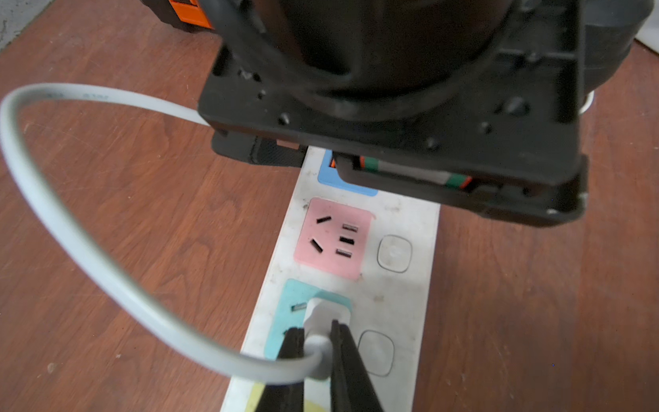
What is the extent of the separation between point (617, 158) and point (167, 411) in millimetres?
295

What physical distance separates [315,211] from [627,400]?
16.4 cm

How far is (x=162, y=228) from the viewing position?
18.6cm

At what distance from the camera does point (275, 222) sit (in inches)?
6.99

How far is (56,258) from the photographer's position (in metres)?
0.188

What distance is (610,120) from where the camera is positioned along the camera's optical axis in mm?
174

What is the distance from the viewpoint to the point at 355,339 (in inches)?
4.83

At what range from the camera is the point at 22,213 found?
205 millimetres

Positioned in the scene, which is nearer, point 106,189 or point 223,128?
point 223,128

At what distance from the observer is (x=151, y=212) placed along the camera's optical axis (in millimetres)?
191

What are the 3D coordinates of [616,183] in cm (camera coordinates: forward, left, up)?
(16.1, -16.9, 1.3)

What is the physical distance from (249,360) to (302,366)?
1.9 cm

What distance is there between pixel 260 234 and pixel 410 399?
0.115 metres

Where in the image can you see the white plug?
(324, 307)

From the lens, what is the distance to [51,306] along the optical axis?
0.176 m

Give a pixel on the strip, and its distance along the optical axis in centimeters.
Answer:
(408,221), 14.0 centimeters

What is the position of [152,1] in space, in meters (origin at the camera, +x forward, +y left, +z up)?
(0.220, 0.155, 0.167)

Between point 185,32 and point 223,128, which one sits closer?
point 223,128

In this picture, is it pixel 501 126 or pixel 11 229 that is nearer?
pixel 501 126
